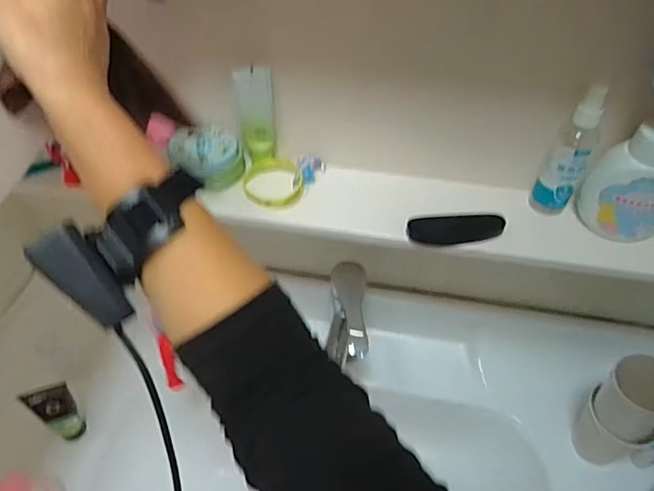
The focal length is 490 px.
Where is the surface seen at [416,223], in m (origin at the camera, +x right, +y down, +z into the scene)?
(0.090, -0.022, 0.492)

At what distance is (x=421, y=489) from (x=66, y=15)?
33.6 cm

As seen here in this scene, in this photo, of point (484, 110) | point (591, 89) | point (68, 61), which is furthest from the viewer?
point (484, 110)

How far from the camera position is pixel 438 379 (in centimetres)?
73.6

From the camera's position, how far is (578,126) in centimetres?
44.9

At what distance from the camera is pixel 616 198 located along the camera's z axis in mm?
455

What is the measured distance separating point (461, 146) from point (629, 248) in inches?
8.35

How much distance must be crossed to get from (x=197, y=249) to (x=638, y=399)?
47.5 cm

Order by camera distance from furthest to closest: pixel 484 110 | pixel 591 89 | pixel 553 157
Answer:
pixel 484 110
pixel 553 157
pixel 591 89

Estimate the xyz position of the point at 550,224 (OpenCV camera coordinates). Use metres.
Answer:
(0.233, -0.022, 0.508)

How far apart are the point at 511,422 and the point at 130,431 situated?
50.9cm

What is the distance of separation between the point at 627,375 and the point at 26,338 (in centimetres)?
73.5

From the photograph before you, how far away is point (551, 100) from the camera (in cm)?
46.5

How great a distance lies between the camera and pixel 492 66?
52.1 cm

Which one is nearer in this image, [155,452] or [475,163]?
[475,163]

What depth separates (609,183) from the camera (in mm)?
456

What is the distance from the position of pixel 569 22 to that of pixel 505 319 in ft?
1.408

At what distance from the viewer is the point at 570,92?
0.442 meters

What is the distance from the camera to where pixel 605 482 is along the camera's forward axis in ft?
2.107

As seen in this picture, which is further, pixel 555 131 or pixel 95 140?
pixel 555 131

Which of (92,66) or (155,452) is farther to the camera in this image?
(155,452)

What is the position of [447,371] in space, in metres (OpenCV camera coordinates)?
(0.180, 0.188, 0.732)

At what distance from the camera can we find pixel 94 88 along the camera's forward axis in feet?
0.981
